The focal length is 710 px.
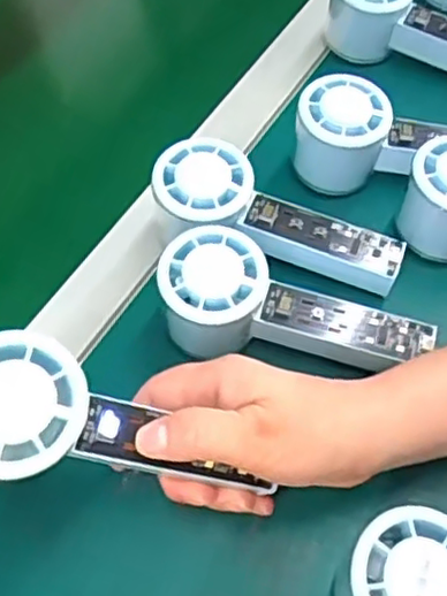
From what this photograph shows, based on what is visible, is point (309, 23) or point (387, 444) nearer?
point (387, 444)

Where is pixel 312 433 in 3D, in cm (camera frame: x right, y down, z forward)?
(3.9, 5.8, 31.4)

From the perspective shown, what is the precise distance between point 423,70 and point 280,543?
0.344 m

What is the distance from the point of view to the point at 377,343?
1.252 ft

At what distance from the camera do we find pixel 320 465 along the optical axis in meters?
0.316

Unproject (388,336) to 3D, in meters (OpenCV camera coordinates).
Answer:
(0.089, 0.020, 0.383)

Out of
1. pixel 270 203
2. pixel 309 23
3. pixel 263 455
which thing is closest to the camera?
pixel 263 455

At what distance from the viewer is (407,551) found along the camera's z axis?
305mm

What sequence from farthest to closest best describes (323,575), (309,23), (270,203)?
1. (309,23)
2. (270,203)
3. (323,575)

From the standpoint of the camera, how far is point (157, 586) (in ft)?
1.206

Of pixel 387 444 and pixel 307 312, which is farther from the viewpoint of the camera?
pixel 307 312

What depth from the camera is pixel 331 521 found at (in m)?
0.375

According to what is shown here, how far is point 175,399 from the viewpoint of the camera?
1.135 feet

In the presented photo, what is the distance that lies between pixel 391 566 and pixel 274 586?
0.274 ft

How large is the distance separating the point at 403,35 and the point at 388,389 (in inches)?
11.24

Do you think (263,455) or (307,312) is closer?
(263,455)

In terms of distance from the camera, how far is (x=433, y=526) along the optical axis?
31.3 cm

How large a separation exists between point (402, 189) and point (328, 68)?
13.8 cm

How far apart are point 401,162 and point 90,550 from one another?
0.285 metres

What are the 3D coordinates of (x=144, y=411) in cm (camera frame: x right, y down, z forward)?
(-3.5, 5.0, 33.2)

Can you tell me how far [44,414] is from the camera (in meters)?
0.304

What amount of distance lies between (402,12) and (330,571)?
360mm

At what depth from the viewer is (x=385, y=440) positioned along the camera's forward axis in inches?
12.68
